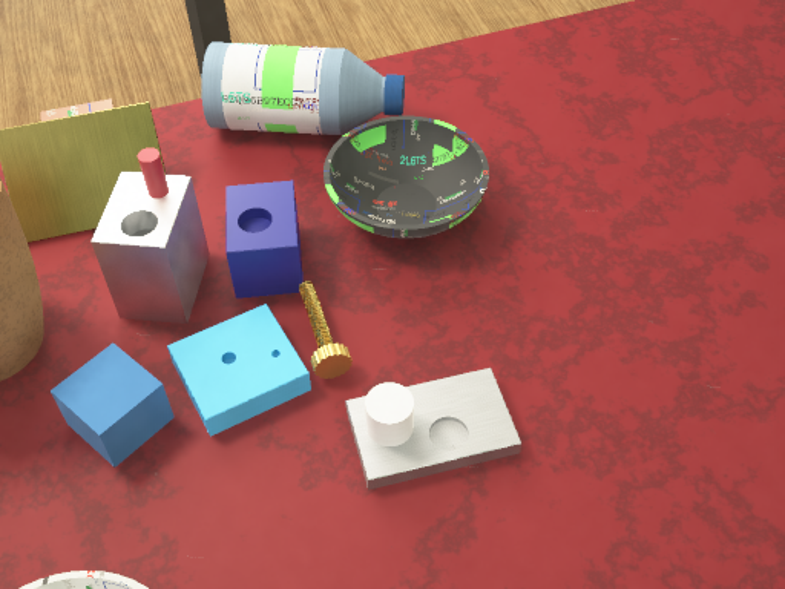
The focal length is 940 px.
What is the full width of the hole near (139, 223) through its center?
22 mm
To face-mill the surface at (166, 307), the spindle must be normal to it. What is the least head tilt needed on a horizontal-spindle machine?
0 deg
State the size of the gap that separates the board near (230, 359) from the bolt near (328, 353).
4 mm
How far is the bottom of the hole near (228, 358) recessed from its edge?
7 mm
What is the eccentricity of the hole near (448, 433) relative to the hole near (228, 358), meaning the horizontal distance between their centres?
140 mm
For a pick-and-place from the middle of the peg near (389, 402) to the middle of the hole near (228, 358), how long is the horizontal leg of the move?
107 mm
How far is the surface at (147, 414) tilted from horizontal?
90 deg
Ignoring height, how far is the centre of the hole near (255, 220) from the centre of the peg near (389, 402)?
159 mm
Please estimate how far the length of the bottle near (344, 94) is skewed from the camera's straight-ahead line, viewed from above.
84 deg
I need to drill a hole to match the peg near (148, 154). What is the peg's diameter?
13 mm
